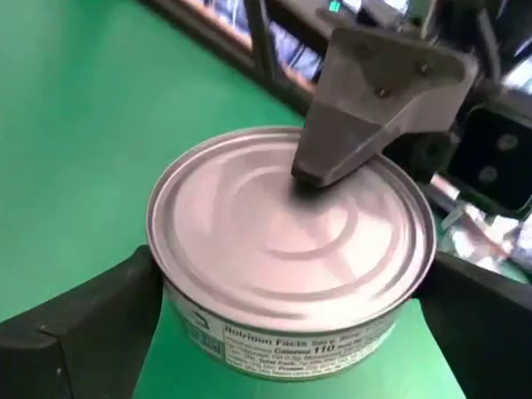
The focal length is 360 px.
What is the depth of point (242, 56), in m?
0.445
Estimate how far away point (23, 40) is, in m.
0.247
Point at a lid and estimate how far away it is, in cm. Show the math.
Pixel: (252, 221)
Endpoints: (156, 187), (422, 277)
Size in the image = √((422 - 156)² + (277 - 187)²) = 281 px
Physical size ≈ 7.7 cm
Depth = focal length × physical size / size in the image = 360 × 7.7 / 281 = 9.9 cm
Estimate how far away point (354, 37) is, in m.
0.141
